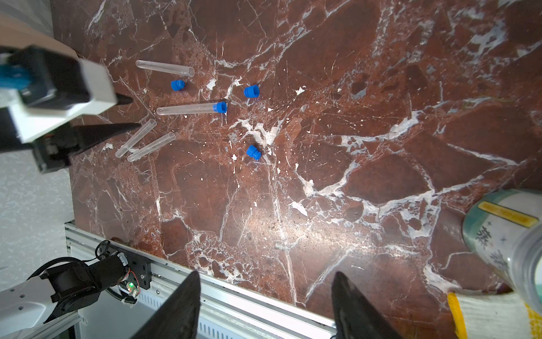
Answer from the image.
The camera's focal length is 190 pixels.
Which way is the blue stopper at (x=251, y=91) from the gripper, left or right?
Left

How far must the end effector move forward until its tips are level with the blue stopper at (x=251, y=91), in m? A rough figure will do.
0.24 meters

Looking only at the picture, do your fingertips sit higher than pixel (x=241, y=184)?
No

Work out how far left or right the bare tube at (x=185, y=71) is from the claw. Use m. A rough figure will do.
Left 0.14 meters

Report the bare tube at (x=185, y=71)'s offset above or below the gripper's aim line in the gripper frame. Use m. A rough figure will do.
Up 0.08 meters

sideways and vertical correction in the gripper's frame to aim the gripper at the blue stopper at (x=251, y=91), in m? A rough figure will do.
Left 0.02 meters; up 0.06 meters

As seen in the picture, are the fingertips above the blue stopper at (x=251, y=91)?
No

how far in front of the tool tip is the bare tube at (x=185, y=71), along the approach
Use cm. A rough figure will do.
31 centimeters

